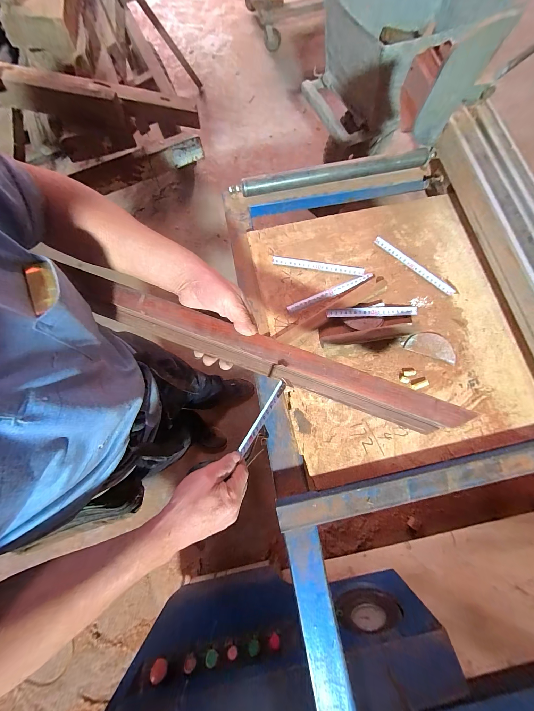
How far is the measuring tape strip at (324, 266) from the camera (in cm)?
54.6
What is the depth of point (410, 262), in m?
0.54
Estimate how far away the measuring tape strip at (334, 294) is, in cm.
53.1
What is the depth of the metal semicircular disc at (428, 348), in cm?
49.9
